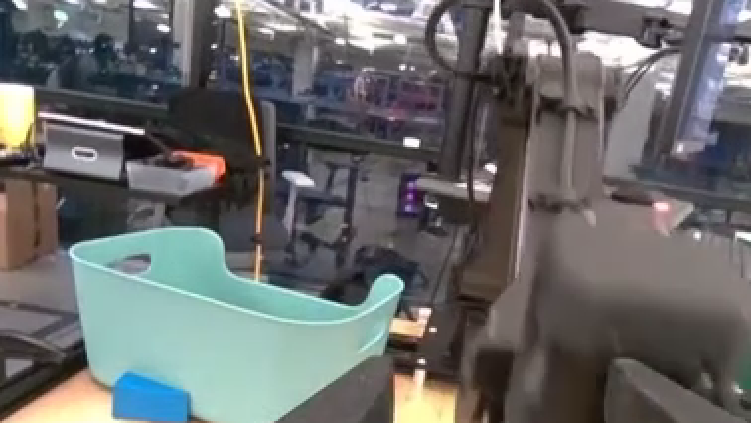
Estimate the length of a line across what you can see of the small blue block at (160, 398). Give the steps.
Real size ≈ 6.5 cm
Endpoints: (111, 394), (190, 401)
Apparent size = √((190 − 111)² + (401 − 394)²) = 79 px
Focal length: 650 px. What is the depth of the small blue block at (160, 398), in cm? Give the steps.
Depth = focal length × real size ÷ apparent size = 650 × 6.5 ÷ 79 = 53.5 cm
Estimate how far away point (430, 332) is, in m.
0.735
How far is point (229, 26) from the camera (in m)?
3.277
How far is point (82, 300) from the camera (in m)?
0.545
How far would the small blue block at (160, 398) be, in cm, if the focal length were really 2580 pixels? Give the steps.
Depth = focal length × real size ÷ apparent size = 2580 × 6.5 ÷ 79 = 212.3 cm
